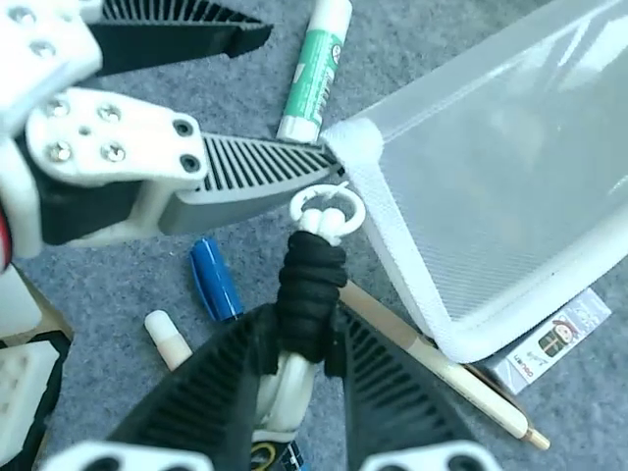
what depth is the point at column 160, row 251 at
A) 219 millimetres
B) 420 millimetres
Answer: A) 219 millimetres
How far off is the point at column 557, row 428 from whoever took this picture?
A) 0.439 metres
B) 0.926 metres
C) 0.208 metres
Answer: C) 0.208 metres
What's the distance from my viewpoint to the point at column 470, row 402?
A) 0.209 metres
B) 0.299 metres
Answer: A) 0.209 metres
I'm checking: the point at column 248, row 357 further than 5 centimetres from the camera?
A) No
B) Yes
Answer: B) Yes
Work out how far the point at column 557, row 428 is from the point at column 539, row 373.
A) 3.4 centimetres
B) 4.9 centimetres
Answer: A) 3.4 centimetres
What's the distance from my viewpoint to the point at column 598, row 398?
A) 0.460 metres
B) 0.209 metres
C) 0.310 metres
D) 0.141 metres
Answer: B) 0.209 metres
